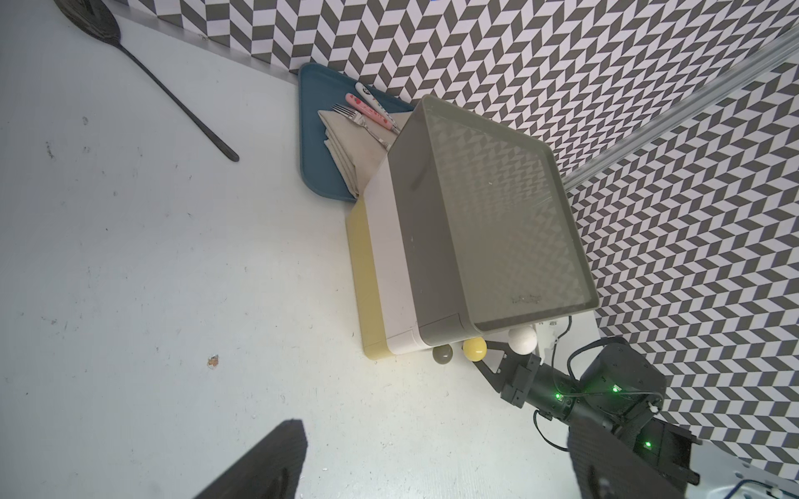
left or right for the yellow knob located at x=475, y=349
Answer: right
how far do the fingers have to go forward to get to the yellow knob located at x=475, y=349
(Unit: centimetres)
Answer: about 19.7 centimetres
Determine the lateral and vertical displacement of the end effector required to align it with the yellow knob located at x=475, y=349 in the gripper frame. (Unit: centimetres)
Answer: right: 6.3 centimetres, then down: 14.6 centimetres
